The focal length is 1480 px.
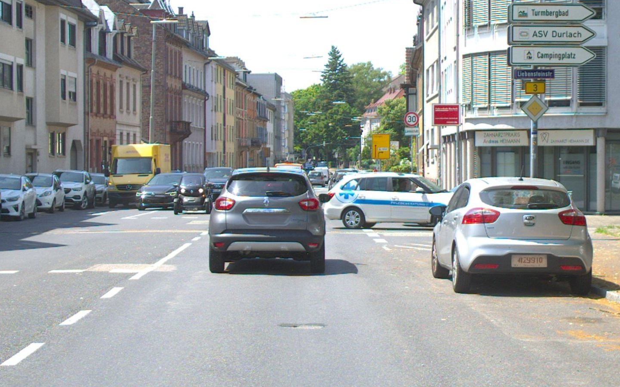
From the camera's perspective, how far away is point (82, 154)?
77.5 meters

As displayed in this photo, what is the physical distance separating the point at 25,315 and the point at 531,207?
21.7ft

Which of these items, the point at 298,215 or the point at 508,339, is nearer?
the point at 508,339

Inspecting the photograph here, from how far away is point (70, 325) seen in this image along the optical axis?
1467cm

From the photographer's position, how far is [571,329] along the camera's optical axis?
14582 millimetres

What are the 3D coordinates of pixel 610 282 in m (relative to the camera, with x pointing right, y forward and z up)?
(3.99, 19.58, -1.18)

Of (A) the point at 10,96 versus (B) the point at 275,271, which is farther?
(A) the point at 10,96

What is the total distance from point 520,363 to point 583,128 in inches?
1438

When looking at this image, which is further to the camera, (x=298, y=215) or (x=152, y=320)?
(x=298, y=215)

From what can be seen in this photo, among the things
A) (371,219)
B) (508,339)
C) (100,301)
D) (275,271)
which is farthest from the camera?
(371,219)

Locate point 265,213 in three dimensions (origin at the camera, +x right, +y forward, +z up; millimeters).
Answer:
(-634, 21275, -281)

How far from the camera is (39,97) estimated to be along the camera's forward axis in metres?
65.7

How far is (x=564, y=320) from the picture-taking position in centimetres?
1541

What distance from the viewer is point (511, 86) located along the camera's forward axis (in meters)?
48.7

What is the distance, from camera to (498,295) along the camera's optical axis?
18528mm

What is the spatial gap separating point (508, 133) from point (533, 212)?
3235 centimetres

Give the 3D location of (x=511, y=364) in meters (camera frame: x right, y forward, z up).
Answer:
(1.62, 11.82, -1.36)

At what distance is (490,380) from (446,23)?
196 feet

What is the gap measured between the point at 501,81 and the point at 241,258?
2857cm

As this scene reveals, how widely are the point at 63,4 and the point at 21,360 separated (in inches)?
2437

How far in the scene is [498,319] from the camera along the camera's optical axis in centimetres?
1550

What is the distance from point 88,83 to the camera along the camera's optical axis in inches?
2995

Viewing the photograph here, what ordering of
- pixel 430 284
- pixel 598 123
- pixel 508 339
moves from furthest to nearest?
pixel 598 123 → pixel 430 284 → pixel 508 339
